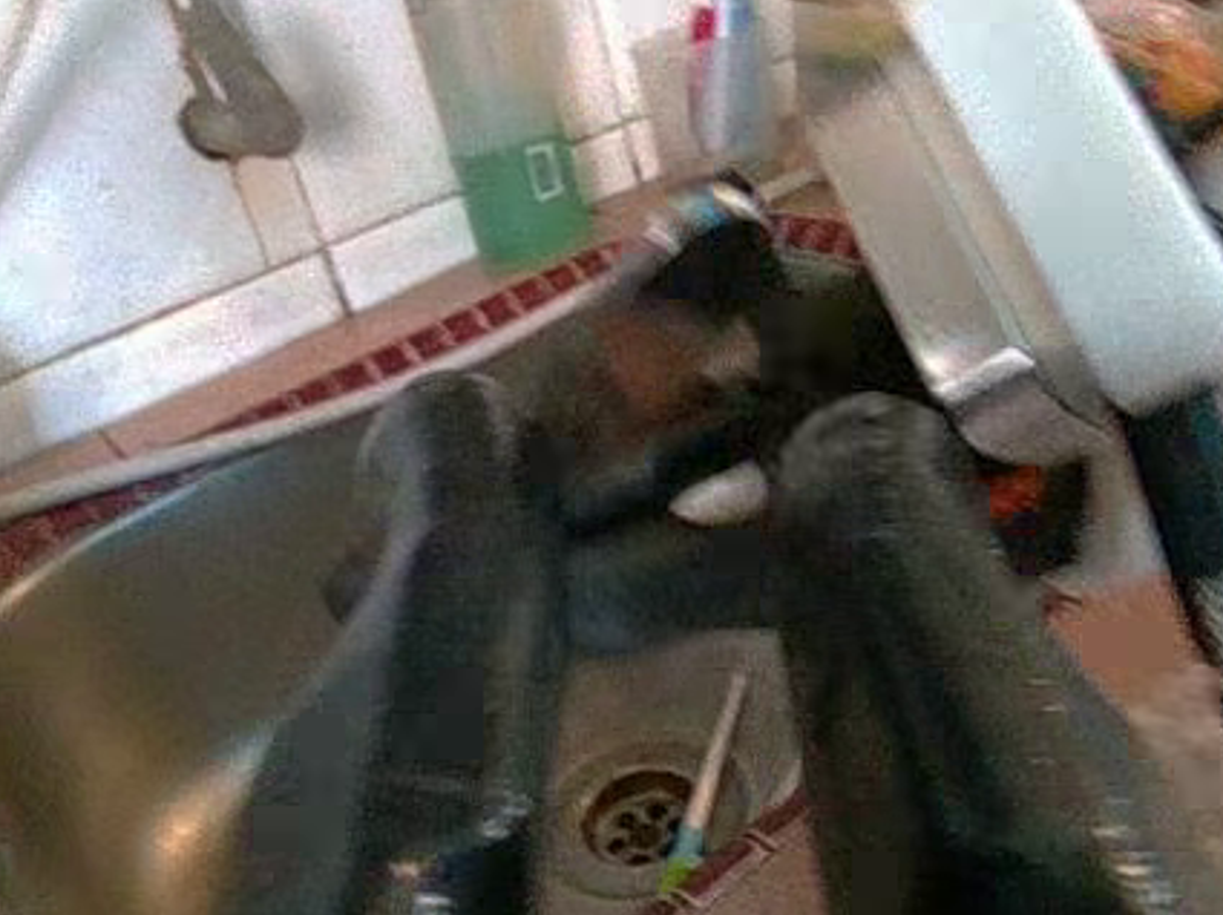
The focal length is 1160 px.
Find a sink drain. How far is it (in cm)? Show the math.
Location: (628, 824)
Opposite edges: (594, 801), (673, 828)
Span in pixels = √((673 − 594)² + (828 − 801)²) = 83 px
Real span ≈ 3.5 cm
Distance from the camera = focal length × real span ÷ span in pixels = 1160 × 3.5 ÷ 83 = 48.9 cm
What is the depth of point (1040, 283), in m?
0.118
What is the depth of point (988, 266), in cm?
12.1
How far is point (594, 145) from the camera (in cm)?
64.3
